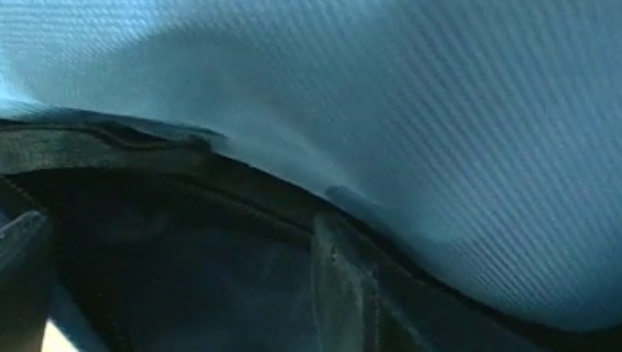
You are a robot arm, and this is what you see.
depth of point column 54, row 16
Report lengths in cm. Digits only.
9.7
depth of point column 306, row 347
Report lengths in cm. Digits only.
16.0
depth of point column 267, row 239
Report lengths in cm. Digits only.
16.1
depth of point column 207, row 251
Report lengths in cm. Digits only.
16.2
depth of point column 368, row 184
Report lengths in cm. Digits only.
11.1
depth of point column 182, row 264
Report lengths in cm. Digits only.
16.2
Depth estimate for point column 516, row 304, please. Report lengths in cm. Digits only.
11.7
